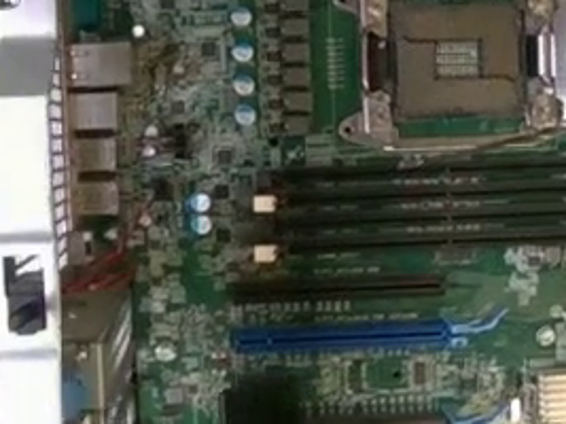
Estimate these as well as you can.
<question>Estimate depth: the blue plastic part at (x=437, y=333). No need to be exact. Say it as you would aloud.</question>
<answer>Three hundred fifty-one millimetres</answer>
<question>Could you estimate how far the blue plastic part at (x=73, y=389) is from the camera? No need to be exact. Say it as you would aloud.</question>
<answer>Two hundred forty-one millimetres</answer>
